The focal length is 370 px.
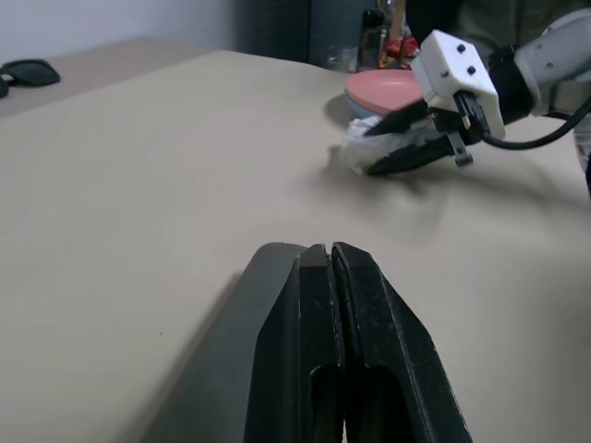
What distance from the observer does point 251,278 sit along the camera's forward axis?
191mm

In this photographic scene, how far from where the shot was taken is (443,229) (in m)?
0.269

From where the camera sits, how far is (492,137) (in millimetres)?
251

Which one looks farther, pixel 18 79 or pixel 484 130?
pixel 18 79

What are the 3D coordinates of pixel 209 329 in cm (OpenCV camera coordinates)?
(-4.5, 5.6, 18.9)

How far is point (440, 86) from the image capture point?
0.786 ft

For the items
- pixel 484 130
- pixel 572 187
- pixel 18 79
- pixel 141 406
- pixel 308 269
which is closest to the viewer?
pixel 308 269

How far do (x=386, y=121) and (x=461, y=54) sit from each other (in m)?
0.078

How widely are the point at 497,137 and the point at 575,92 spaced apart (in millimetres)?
59

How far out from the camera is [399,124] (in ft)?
0.991

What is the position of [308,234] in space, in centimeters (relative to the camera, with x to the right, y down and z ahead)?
(0.9, 0.8, 25.9)

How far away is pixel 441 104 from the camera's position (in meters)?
0.248

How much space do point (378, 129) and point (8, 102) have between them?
17.65 inches

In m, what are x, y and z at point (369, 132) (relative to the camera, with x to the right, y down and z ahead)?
(0.065, -0.080, 0.319)

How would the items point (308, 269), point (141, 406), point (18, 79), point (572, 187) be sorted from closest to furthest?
point (308, 269) → point (141, 406) → point (572, 187) → point (18, 79)

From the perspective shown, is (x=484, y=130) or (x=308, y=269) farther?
(x=484, y=130)

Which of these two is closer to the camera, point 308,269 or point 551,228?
point 308,269

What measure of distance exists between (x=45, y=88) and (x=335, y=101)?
39.5 cm

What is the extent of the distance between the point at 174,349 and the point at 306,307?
0.138m

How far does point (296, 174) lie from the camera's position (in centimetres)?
32.4

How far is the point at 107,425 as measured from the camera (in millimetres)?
149

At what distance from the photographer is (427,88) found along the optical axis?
0.824ft

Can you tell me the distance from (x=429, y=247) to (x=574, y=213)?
14.1cm
